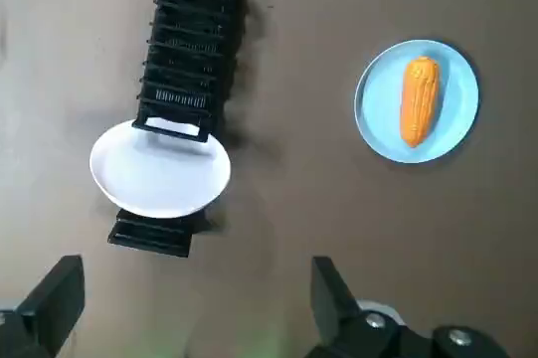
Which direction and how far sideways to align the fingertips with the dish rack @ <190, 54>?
left by 3.6 cm
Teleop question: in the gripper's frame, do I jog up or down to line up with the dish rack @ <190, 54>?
up
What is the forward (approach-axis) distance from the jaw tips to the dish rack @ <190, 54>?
40.6 cm
